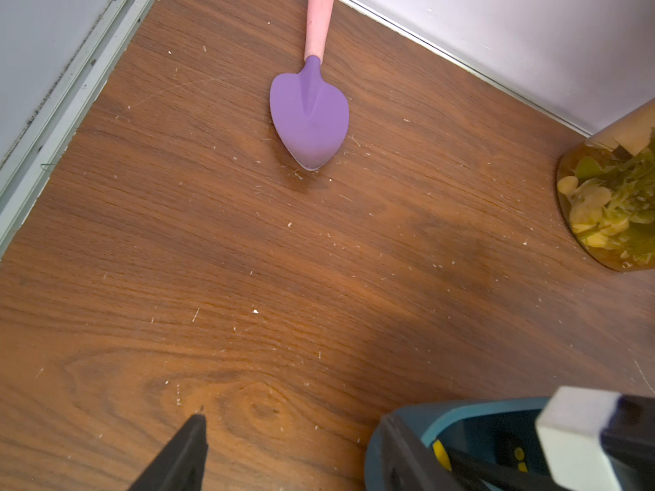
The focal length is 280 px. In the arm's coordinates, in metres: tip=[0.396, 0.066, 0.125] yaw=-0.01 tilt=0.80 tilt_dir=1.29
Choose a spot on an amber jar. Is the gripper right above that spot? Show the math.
Amber jar: at (624, 178)
Spot straight below the gripper: (249, 385)
Error right in the picture: about 0.334 m
Error up in the picture: about 0.163 m
Picture right, in the arm's axes = (cos(yaw), sin(yaw)) = (cos(-0.01), sin(-0.01)) = (1.000, -0.010)
Picture up, in the arm's axes = (-sin(yaw), cos(yaw)) = (0.010, 1.000)
Move = error right * picture right + error up * picture up = 0.334 * (1.000, -0.010) + 0.163 * (0.010, 1.000) = (0.336, 0.160) m
New position = tip + move = (0.396, 0.066) + (0.336, 0.160) = (0.732, 0.226) m
Length of the move = sqrt(0.336^2 + 0.160^2) = 0.372 m
Lined up (within 0.02 m)? 0.372 >= 0.02, so no
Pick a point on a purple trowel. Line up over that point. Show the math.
Purple trowel: at (307, 104)
Spot straight below the gripper: (249, 385)
Error right in the picture: about 0.043 m
Error up in the picture: about 0.218 m
Picture right, in the arm's axes = (cos(yaw), sin(yaw)) = (cos(-0.01), sin(-0.01)) = (1.000, -0.010)
Picture up, in the arm's axes = (-sin(yaw), cos(yaw)) = (0.010, 1.000)
Move = error right * picture right + error up * picture up = 0.043 * (1.000, -0.010) + 0.218 * (0.010, 1.000) = (0.045, 0.218) m
New position = tip + move = (0.396, 0.066) + (0.045, 0.218) = (0.441, 0.284) m
Length of the move = sqrt(0.045^2 + 0.218^2) = 0.223 m
Already lined up (within 0.02 m)? 0.223 >= 0.02, so no
